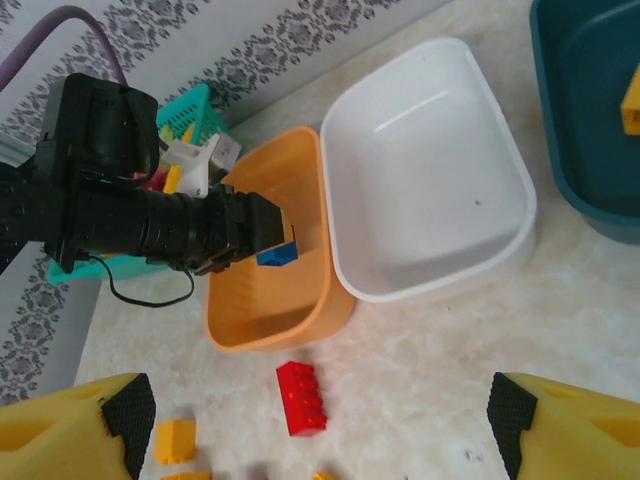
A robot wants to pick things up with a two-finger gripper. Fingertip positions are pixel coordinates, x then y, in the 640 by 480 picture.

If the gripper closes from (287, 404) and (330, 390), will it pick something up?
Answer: Yes

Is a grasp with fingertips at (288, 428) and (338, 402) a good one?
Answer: Yes

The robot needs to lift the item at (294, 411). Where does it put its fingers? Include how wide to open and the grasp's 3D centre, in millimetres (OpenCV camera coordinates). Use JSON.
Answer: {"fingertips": [[285, 431], [342, 400]], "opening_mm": 70, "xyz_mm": [-7, 160, 363]}

